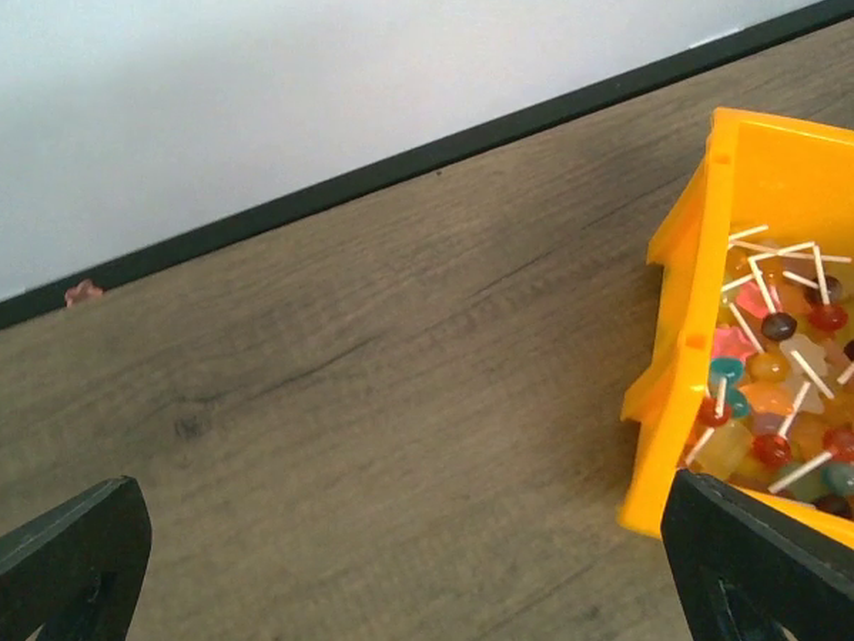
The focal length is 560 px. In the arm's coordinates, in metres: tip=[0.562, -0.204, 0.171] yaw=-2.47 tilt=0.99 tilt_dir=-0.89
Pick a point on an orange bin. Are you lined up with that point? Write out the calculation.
Orange bin: pixel (776, 172)
Spot straight below the gripper: (414, 592)
Gap right in the picture ~ 0.166 m
Gap up in the picture ~ 0.162 m
Picture right, in the arm's axes = (cos(yaw), sin(yaw)) = (cos(-2.47), sin(-2.47)) = (-0.783, -0.622)
Picture up, in the arm's axes = (-sin(yaw), cos(yaw)) = (0.622, -0.783)
Move = gap right * picture right + gap up * picture up = 0.166 * (-0.783, -0.622) + 0.162 * (0.622, -0.783) = (-0.029, -0.230) m
Target = tip + move = (0.562, -0.204) + (-0.029, -0.230) = (0.533, -0.434) m
Length of the move = sqrt((-0.029)**2 + (-0.230)**2) = 0.232 m
Lined up (within 0.02 m)? 0.232 >= 0.02, so no
